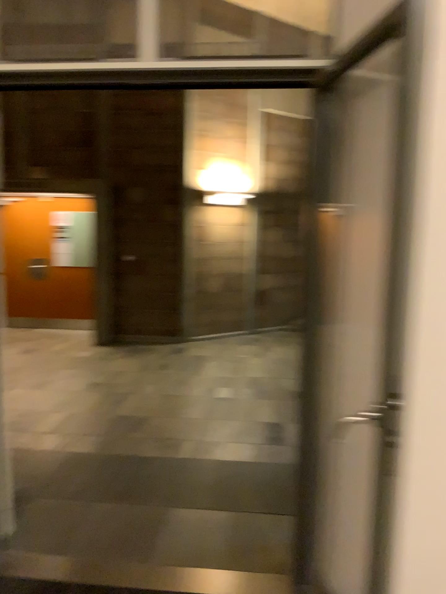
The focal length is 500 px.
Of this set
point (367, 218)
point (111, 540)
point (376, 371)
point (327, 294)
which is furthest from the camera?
point (111, 540)

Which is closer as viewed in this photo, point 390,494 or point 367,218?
point 390,494

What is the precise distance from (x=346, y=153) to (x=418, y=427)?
101 cm

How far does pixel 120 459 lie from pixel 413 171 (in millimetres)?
2751

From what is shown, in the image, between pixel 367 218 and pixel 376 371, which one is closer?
pixel 376 371

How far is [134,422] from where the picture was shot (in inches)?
159

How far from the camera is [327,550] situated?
210 cm

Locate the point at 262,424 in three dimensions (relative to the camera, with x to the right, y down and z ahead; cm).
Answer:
(31, 104, 399)

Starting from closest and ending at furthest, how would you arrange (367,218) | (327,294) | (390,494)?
(390,494) < (367,218) < (327,294)

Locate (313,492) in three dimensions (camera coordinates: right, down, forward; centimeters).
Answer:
(39, 87, 219)

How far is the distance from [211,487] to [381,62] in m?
2.41

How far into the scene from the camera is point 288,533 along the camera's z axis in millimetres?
2525

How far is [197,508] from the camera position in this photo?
2.75 metres

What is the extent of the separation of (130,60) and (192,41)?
0.85 ft

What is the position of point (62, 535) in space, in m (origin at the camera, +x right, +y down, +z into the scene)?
(-0.80, 1.20, 2.47)

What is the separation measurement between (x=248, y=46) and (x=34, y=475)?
273 cm

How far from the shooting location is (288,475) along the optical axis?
3.11 metres

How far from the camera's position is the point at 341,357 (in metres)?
1.95

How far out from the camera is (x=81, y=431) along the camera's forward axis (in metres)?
3.84

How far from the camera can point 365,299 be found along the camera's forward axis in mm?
1858

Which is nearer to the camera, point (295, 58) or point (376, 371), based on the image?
point (376, 371)

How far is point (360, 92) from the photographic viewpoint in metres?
1.81

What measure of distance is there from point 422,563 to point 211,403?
3.02m
